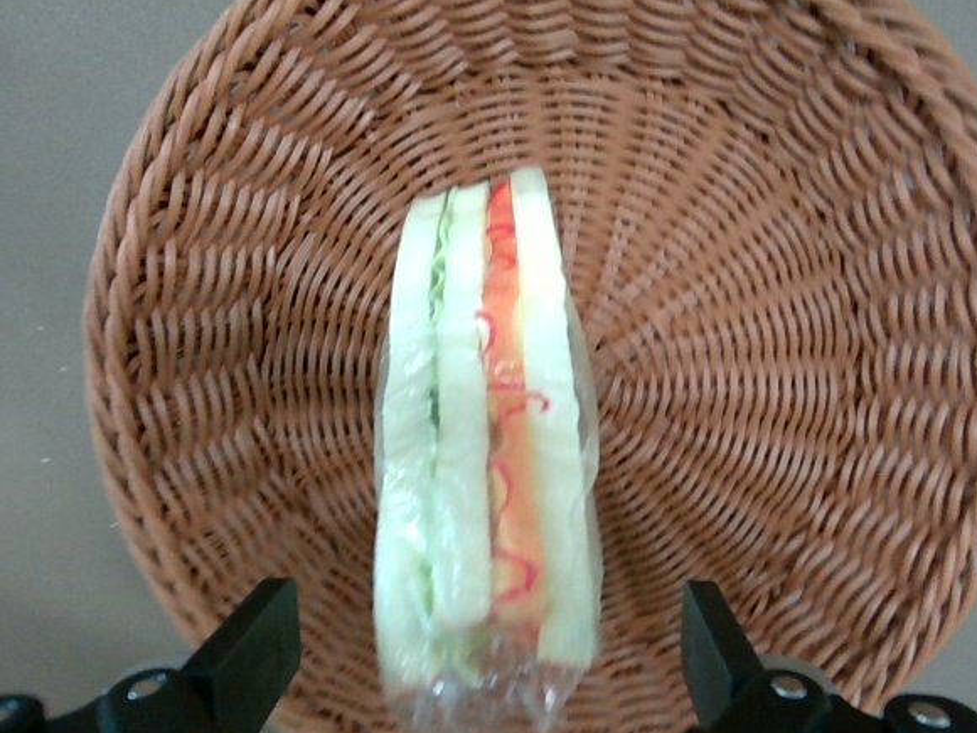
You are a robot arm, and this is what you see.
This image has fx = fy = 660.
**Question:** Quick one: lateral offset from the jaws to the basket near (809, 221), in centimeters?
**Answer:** 10.8 cm to the right

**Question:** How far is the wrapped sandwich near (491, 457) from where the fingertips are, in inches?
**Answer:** 1.5 in

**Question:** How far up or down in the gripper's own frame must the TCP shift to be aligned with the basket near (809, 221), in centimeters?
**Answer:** 9.7 cm up

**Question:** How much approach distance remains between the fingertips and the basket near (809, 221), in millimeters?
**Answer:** 87 mm

